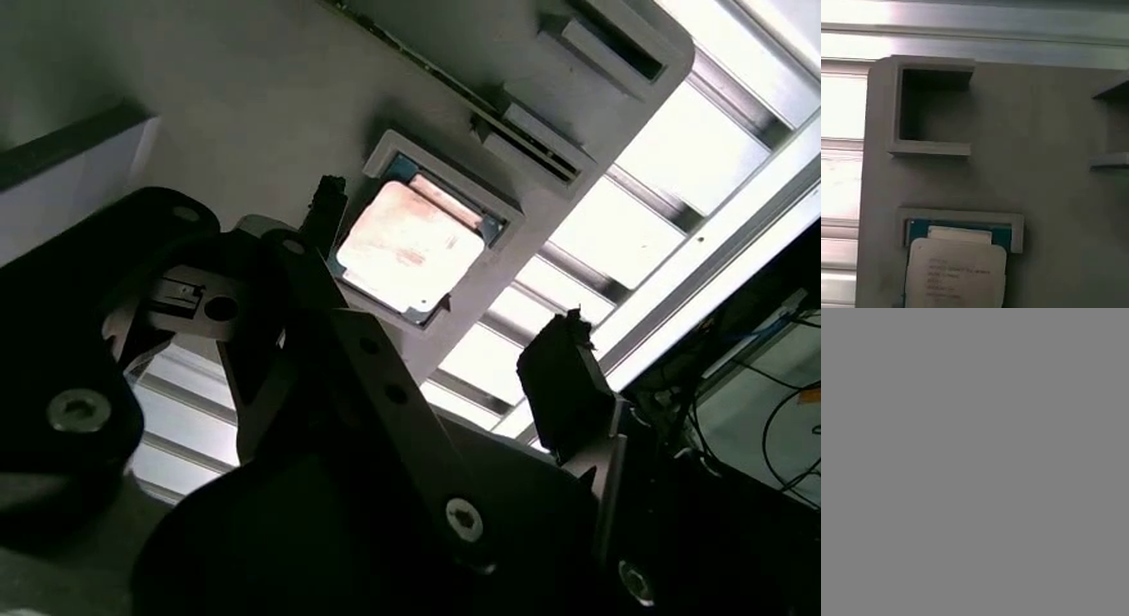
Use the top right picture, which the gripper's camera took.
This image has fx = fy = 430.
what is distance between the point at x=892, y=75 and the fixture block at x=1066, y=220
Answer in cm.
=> About 10.7 cm
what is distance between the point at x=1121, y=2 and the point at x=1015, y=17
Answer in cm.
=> About 5.4 cm
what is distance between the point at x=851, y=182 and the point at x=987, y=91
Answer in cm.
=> About 7.9 cm
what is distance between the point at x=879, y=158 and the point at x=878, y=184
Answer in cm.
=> About 1.2 cm
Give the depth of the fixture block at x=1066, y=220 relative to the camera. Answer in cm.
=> About 20.8 cm
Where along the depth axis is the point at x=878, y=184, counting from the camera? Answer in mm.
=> About 198 mm
